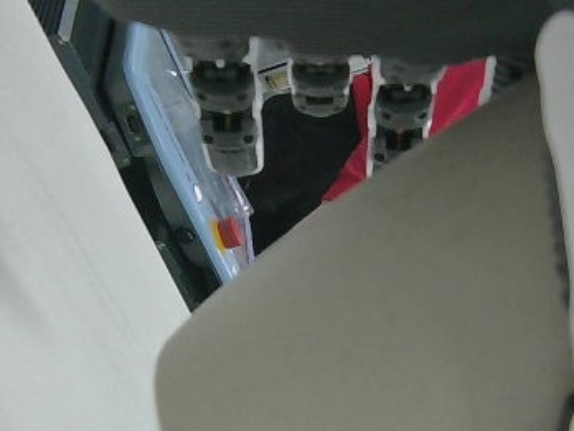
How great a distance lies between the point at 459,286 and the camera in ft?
0.35

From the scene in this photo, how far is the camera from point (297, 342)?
4.55 inches

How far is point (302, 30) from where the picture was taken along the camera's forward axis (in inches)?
3.50

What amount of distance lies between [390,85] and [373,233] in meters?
0.09

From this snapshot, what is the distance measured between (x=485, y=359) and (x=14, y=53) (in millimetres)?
359

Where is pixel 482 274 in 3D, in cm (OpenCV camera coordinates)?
(2.7, 0.8, 10.4)

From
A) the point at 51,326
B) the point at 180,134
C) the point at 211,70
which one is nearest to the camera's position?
the point at 211,70

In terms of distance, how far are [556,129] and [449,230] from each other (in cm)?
3.0

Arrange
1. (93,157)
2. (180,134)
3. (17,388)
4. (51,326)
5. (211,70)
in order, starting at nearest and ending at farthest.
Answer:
(211,70) → (17,388) → (51,326) → (93,157) → (180,134)

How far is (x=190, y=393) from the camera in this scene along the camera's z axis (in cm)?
12.6

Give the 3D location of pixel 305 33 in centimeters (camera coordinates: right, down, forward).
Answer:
(0.2, -2.1, 8.9)

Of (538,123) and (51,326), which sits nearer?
(538,123)

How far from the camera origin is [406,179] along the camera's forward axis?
116 mm

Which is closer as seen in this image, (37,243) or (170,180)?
(37,243)

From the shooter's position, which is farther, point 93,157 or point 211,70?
point 93,157

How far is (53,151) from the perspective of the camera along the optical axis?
413mm

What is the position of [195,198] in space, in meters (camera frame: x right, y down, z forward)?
(-0.078, -0.014, 0.659)

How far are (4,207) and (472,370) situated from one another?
278mm

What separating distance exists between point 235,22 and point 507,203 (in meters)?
0.04

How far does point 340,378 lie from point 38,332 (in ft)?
0.81

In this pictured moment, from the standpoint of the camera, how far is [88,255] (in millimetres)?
413

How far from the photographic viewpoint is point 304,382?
0.11 m

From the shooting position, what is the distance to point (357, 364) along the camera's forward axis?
110 millimetres
